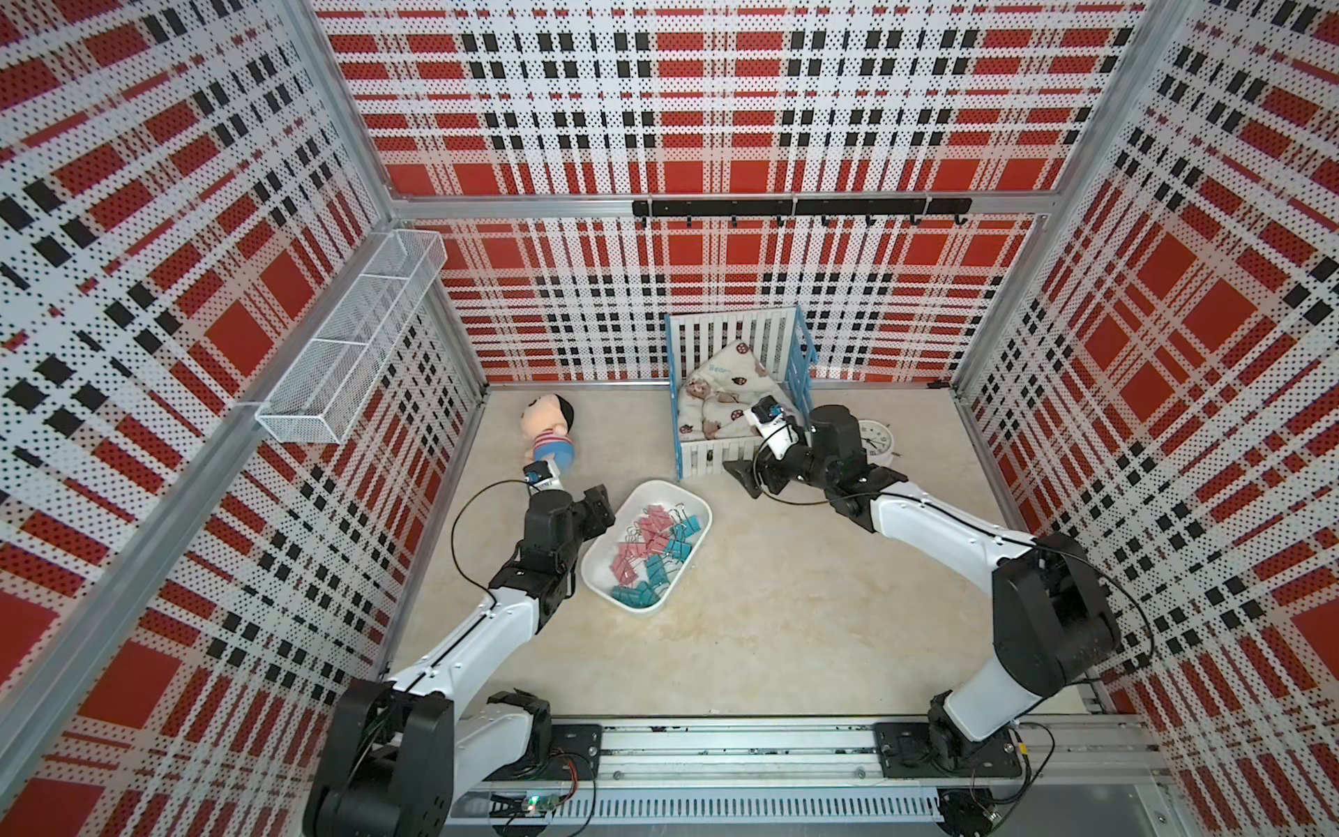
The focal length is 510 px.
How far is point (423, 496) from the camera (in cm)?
104.5
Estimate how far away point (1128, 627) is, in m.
0.803
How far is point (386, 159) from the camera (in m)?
0.862
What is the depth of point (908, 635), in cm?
86.3
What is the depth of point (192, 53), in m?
0.578
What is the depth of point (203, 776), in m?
0.582
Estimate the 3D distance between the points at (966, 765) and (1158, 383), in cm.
60.4
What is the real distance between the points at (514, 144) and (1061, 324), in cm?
102.2
